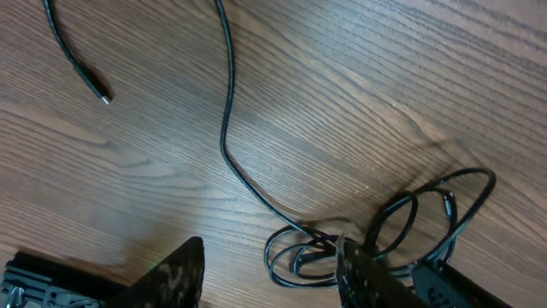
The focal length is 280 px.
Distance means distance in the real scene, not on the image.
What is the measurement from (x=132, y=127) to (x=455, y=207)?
33.3cm

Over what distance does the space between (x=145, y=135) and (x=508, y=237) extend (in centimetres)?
41.0

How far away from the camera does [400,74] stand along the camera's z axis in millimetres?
228

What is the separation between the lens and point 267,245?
0.32 meters

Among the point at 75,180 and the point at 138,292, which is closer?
the point at 138,292

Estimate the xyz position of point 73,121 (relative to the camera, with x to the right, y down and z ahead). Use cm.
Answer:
(-18.3, -3.1, 25.0)

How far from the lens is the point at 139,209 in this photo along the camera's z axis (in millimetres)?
300

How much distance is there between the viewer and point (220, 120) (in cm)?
24.9

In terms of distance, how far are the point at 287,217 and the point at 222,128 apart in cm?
12.3

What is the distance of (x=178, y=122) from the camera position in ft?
0.82

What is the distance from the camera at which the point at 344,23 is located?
210 mm

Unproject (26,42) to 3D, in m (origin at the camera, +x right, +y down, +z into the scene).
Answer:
(-0.197, -0.089, 0.218)

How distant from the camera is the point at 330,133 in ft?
0.83

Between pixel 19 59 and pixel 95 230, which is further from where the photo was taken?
pixel 95 230

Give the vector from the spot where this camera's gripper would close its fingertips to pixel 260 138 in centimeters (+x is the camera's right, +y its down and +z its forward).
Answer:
(-1.2, -4.9, 16.2)

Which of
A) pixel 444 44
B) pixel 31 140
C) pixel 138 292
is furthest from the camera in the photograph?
pixel 31 140

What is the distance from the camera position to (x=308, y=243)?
321 millimetres

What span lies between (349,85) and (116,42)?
191 millimetres

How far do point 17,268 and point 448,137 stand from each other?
0.49m

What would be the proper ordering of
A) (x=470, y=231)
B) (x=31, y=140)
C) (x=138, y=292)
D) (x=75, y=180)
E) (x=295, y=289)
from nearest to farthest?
(x=138, y=292) < (x=31, y=140) < (x=75, y=180) < (x=470, y=231) < (x=295, y=289)

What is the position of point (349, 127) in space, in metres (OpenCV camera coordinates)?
(0.068, -0.024, 0.252)

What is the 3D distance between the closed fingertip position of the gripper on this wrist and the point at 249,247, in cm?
24.6

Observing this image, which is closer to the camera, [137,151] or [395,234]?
[137,151]

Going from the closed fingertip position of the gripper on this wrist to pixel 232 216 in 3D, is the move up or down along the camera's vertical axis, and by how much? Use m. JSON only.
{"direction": "down", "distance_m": 0.033}

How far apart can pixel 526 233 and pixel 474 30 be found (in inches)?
9.80

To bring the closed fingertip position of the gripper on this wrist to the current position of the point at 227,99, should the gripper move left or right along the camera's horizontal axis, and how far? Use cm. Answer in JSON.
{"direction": "left", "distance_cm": 3.9}

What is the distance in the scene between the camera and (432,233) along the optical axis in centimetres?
31.4
